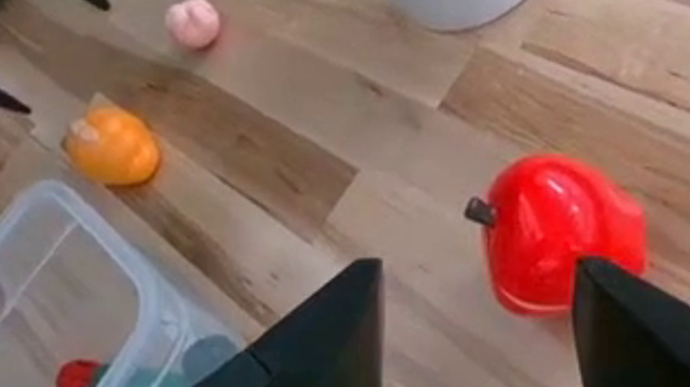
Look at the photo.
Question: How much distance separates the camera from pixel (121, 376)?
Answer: approx. 27.6 cm

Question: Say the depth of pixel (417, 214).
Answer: approx. 33.2 cm

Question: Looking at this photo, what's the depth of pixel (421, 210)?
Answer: approx. 33.2 cm

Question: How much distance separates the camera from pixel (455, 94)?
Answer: approx. 34.8 cm

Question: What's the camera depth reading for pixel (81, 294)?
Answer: approx. 43.2 cm

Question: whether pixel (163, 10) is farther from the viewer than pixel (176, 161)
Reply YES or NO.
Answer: YES

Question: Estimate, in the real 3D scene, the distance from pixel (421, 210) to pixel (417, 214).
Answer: approx. 0.3 cm

